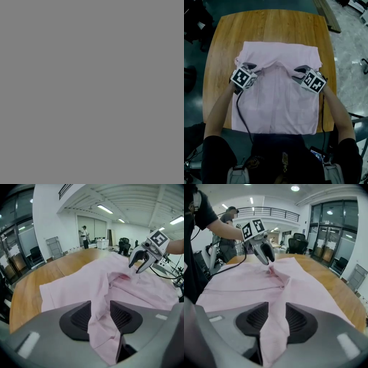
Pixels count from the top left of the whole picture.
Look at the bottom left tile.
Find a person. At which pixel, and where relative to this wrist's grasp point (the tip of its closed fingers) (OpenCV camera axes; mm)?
(84, 236), offset (-538, -2593, 2937)

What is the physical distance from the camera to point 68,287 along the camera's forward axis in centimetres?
20.7

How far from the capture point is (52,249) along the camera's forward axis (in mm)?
2430

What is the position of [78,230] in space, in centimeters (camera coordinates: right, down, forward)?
(-97.9, -289.1, 289.9)

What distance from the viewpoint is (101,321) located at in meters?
0.124

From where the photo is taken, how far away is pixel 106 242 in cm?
388.2

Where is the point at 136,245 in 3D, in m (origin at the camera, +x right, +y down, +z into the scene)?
(3.643, -2.601, 3.228)

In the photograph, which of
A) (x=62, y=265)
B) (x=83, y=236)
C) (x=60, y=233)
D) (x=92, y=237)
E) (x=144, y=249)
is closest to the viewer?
(x=144, y=249)

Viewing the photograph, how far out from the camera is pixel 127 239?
1535 millimetres

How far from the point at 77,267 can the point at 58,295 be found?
0.703 ft

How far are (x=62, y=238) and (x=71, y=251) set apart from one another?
3.144 feet

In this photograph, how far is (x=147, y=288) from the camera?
17.0 cm

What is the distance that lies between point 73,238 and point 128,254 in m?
3.283

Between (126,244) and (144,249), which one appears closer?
(144,249)

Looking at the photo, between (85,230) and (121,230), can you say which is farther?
(121,230)

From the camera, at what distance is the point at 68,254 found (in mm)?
567

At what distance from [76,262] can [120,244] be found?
2255 mm

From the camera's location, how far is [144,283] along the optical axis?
19.1cm
